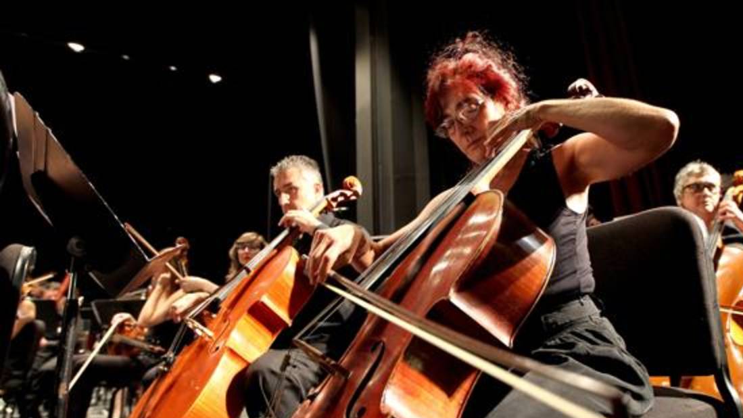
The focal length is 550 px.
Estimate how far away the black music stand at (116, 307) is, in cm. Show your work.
Edges: (91, 306), (145, 301)
True size ~ 33.2 cm
Size in pixels = sqrt((145 - 91)**2 + (306 - 301)**2) = 54 px
Distance = focal length * true size / size in pixels = 550 * 33.2 / 54 = 338.1 cm
